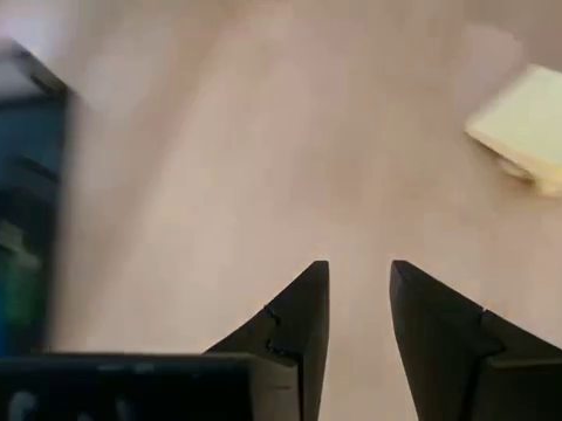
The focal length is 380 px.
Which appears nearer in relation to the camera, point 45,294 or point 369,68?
point 45,294

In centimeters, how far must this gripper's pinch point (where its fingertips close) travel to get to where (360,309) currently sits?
13.9

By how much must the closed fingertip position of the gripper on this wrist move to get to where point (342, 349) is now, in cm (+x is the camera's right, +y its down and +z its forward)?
(1.8, 6.5, 12.2)

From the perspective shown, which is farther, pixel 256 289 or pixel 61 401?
pixel 256 289

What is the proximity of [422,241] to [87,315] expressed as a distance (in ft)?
0.74

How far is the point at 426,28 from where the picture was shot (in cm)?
30.6

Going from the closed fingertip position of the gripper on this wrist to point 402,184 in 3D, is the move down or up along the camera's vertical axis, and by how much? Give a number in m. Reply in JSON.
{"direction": "up", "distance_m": 0.039}

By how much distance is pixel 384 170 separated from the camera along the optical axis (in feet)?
0.88

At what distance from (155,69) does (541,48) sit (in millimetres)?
316

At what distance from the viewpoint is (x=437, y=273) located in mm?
238

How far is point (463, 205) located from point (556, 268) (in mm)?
71

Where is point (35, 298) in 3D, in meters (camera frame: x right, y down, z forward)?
(-0.158, 0.057, 0.258)

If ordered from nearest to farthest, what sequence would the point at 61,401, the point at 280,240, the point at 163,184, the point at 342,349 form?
the point at 61,401 < the point at 342,349 < the point at 280,240 < the point at 163,184

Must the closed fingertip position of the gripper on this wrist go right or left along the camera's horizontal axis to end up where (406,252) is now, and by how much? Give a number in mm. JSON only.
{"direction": "right", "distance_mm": 64}

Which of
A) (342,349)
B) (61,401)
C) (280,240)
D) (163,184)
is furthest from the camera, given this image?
(163,184)

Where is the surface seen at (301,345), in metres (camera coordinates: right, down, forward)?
(0.004, 0.023, 0.065)

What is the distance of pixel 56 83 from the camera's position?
0.30m

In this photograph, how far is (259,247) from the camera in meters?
0.26

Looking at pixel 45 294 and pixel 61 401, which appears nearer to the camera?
pixel 61 401

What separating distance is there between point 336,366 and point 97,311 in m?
0.16

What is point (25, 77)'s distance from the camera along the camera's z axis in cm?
29.3

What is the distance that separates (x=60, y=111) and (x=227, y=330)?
218mm

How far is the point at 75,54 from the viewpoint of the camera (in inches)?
13.39

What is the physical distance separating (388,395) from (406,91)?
21.7cm

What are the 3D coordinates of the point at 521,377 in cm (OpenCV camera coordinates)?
(2.9, 2.0, 4.3)

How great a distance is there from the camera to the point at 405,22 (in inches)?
12.23

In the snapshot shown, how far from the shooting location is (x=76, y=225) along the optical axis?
0.928 feet
